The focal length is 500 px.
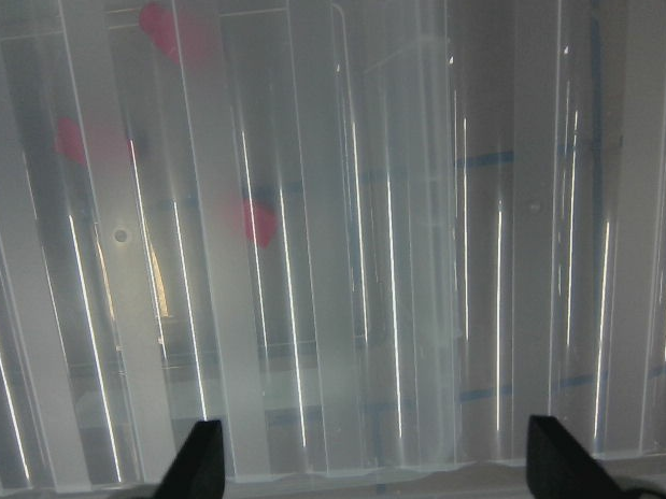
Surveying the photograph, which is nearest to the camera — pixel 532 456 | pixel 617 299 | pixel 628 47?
pixel 532 456

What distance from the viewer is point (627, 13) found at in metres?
0.44

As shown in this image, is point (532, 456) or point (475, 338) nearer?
point (532, 456)

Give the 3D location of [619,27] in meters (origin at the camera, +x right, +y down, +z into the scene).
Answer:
(0.258, -0.201, 0.441)

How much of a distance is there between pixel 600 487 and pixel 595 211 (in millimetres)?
428

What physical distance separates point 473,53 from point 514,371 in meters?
0.32

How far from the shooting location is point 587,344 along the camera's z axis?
1.675ft

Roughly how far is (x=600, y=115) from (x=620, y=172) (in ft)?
0.19

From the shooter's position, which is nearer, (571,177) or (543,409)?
(571,177)

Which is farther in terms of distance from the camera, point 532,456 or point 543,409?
point 543,409

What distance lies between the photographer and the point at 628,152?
0.47 m

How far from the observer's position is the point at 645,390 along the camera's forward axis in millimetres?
523

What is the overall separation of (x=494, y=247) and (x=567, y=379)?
0.17 metres

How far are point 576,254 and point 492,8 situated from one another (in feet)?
0.81

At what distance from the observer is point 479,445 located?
0.53 meters

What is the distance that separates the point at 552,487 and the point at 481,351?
15.59 inches

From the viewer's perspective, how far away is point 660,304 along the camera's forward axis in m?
0.50

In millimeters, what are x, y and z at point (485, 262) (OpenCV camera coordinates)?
(151, 13, 489)

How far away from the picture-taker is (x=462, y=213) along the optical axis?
0.48 m

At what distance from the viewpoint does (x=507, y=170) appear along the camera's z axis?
1.539 feet

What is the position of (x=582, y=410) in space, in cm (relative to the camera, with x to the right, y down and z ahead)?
(26.7, 17.2, 52.7)

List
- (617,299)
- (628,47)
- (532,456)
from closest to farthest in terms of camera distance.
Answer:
1. (532,456)
2. (628,47)
3. (617,299)

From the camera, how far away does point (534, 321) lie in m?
0.50
